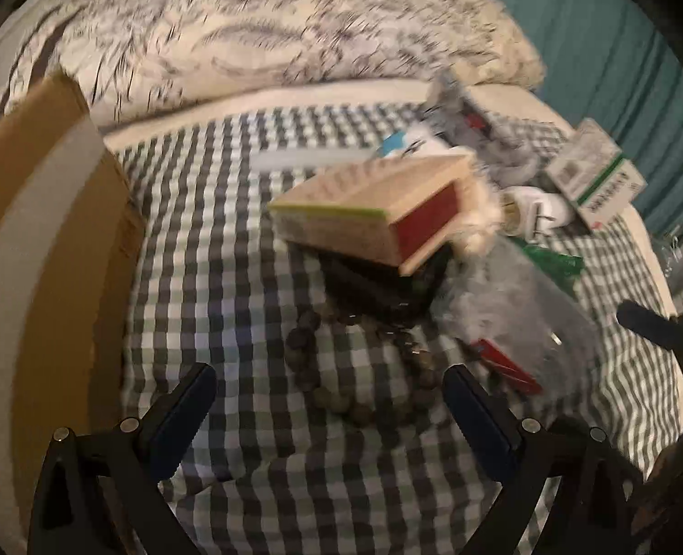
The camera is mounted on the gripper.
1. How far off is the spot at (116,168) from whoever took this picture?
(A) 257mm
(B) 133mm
(B) 133mm
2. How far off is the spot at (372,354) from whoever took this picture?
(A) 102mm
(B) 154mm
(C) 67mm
(B) 154mm
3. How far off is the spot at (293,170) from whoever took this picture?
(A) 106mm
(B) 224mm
(B) 224mm
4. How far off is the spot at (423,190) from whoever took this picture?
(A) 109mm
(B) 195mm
(A) 109mm
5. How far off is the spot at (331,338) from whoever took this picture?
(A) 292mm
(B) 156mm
(B) 156mm
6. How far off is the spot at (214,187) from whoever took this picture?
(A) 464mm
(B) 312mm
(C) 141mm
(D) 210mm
(D) 210mm
